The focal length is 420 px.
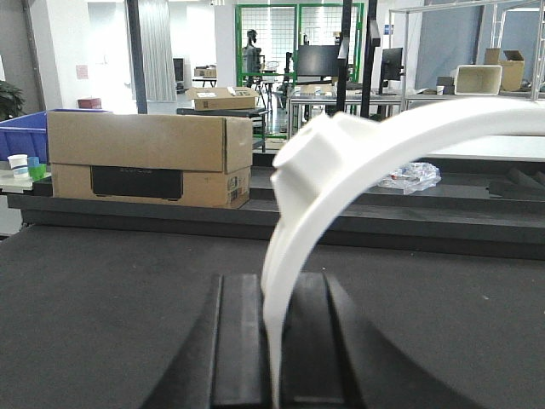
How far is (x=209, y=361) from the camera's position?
77 millimetres

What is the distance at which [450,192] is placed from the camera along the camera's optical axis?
1.544 meters

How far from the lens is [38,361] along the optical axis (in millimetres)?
620

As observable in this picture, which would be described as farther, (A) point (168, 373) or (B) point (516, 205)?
(B) point (516, 205)

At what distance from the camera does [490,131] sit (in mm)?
80

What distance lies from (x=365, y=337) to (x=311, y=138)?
0.133 ft

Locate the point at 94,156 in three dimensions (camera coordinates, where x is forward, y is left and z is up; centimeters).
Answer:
(103.9, 42.9, 8.1)

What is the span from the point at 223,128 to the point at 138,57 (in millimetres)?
1121

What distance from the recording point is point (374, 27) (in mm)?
1587

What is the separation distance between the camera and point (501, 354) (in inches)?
24.87

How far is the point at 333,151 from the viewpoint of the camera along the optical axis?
86 mm

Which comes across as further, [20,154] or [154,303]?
[20,154]

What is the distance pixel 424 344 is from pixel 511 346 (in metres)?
0.130

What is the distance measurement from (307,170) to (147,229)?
1.018 m

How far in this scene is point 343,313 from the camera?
0.089m

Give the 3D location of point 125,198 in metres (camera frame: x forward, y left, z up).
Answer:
(1.050, 0.360, -0.023)

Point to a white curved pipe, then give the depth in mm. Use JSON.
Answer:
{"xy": [358, 158], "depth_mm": 82}

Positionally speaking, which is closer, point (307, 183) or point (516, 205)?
point (307, 183)
